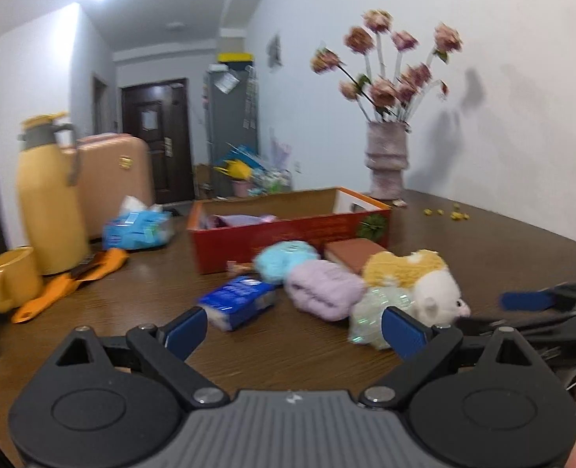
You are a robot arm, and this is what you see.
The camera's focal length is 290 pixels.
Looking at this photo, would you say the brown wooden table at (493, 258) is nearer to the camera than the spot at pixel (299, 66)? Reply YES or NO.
YES
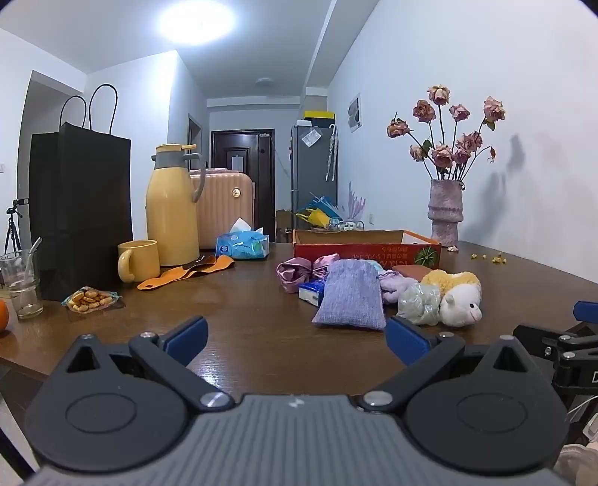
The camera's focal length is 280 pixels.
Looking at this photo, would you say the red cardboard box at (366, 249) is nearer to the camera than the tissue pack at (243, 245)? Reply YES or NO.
YES
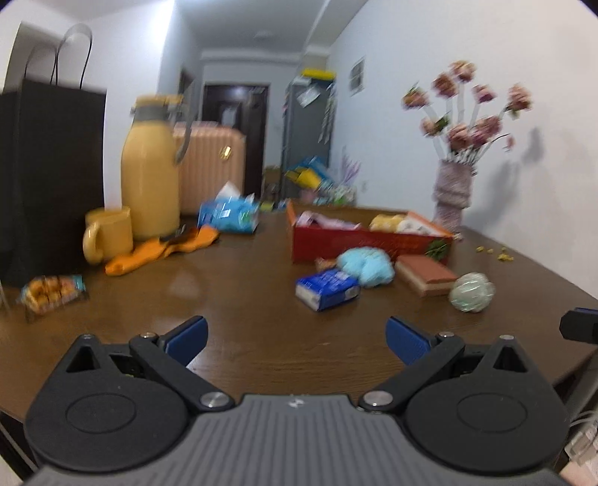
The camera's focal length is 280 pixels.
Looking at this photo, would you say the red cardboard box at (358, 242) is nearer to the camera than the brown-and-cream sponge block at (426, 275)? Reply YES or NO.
NO
